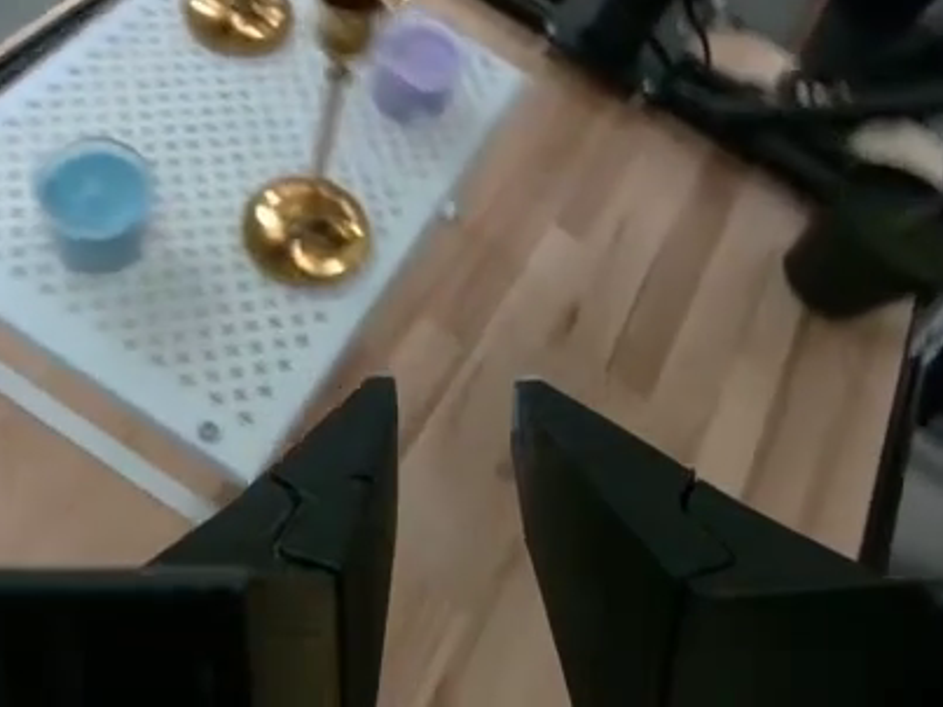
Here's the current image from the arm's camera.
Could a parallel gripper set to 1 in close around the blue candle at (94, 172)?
no
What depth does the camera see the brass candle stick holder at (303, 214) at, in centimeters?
The distance from the camera to the brass candle stick holder at (303, 214) is 39.7 cm.
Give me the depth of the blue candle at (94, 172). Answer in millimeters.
In camera coordinates, the blue candle at (94, 172) has a depth of 351 mm.
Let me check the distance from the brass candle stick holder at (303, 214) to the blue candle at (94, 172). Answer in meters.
Going straight from the brass candle stick holder at (303, 214) to the blue candle at (94, 172) covers 0.104 m.
